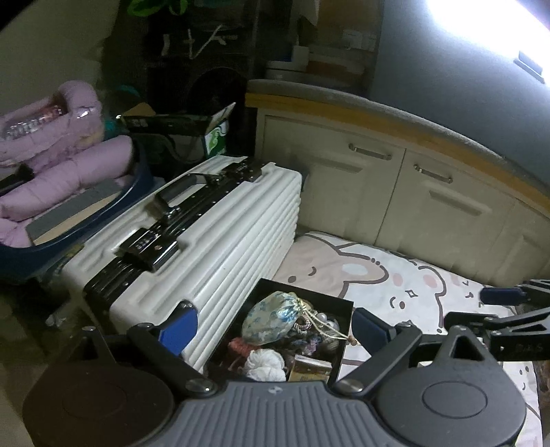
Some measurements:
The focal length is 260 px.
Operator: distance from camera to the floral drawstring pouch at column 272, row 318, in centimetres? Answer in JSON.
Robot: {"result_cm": 34.2}
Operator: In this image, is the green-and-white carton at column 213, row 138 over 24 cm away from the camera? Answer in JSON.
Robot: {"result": true}
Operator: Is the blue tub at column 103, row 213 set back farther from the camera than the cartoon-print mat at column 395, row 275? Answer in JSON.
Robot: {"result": false}
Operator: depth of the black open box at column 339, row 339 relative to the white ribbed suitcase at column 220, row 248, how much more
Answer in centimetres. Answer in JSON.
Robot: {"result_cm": 5.5}
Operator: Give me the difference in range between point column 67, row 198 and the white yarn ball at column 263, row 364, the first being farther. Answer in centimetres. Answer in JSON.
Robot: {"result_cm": 10.1}
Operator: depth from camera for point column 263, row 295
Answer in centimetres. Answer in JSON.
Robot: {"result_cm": 48.0}
